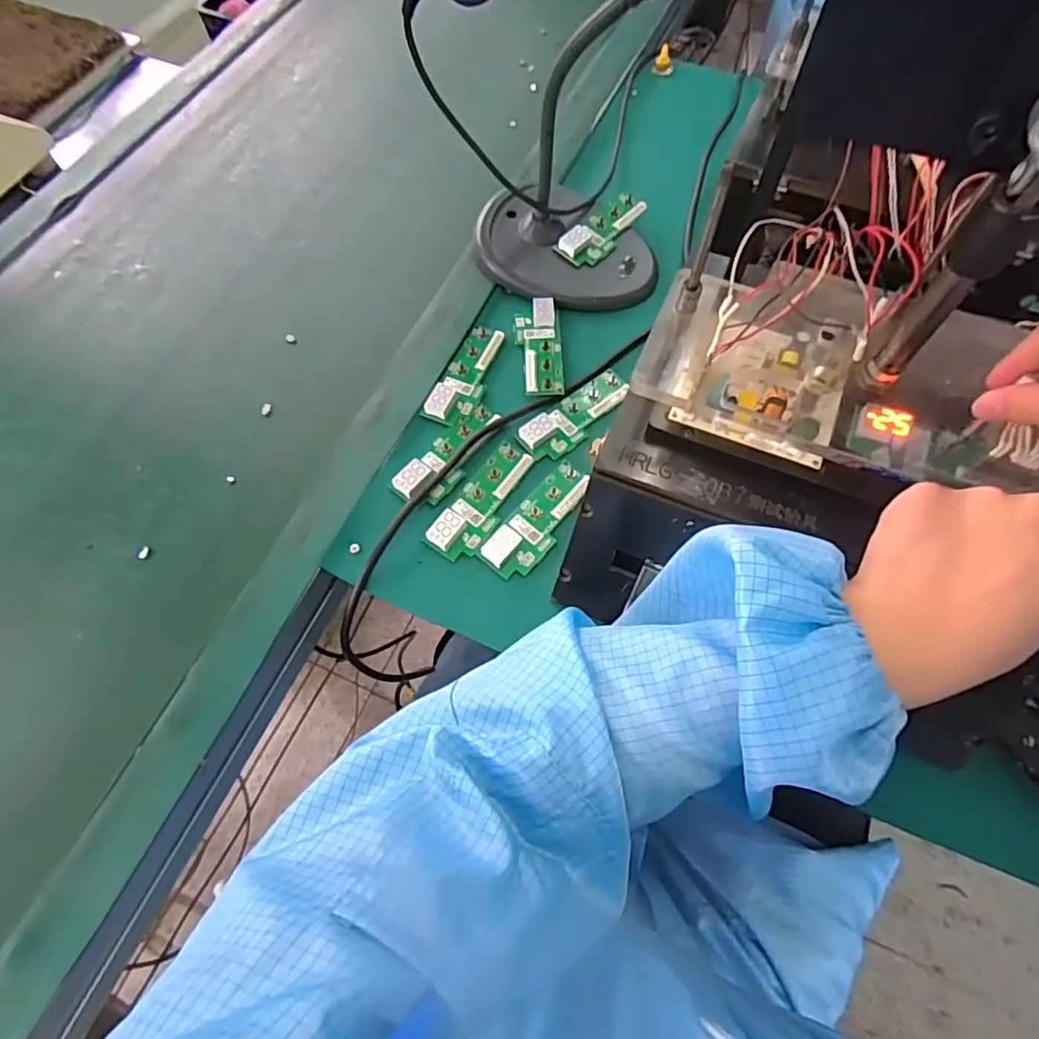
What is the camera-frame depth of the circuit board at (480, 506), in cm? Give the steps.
Edges: (524, 450), (440, 553)
Actual span parallel to the image plane ≈ 9.6 cm
Span in the image = √((524 - 440)² + (553 - 450)²) = 133 px
Focal length ≈ 590 px
Depth = focal length × actual span / span in the image = 590 × 9.6 / 133 = 42.6 cm
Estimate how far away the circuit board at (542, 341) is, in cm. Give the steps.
Edges: (533, 298), (546, 396)
Actual span parallel to the image plane ≈ 8.1 cm
Span in the image = √((546 - 533)² + (396 - 298)²) = 99 px
Depth = focal length × actual span / span in the image = 590 × 8.1 / 99 = 48.3 cm
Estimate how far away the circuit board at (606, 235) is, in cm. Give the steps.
Edges: (567, 262), (643, 200)
Actual span parallel to the image plane ≈ 8.7 cm
Span in the image = √((643 - 567)² + (262 - 200)²) = 98 px
Depth = focal length × actual span / span in the image = 590 × 8.7 / 98 = 52.4 cm
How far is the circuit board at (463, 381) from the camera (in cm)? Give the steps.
Edges: (498, 329), (437, 422)
Actual span parallel to the image plane ≈ 8.9 cm
Span in the image = √((498 - 437)² + (422 - 329)²) = 111 px
Depth = focal length × actual span / span in the image = 590 × 8.9 / 111 = 47.3 cm
